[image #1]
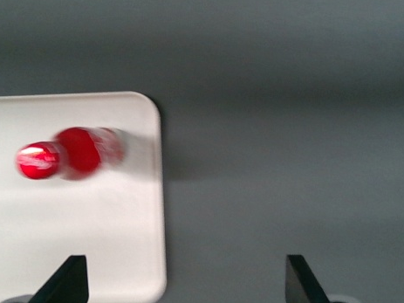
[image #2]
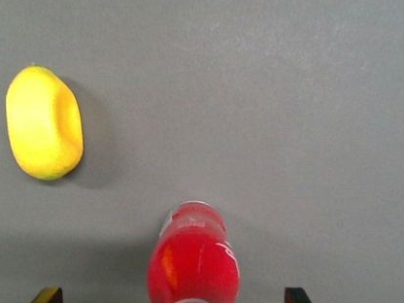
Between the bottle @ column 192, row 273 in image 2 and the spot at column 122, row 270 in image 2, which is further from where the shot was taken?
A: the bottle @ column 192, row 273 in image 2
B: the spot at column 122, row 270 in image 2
B
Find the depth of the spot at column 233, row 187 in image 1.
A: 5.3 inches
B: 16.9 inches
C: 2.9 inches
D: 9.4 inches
B
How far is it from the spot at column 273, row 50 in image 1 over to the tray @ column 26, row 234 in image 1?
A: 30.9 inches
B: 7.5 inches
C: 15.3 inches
C
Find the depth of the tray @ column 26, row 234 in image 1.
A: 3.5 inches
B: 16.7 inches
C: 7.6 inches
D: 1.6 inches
B
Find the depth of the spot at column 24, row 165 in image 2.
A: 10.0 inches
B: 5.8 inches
A
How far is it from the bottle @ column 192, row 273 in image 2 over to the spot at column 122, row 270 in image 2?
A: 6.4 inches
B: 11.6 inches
A
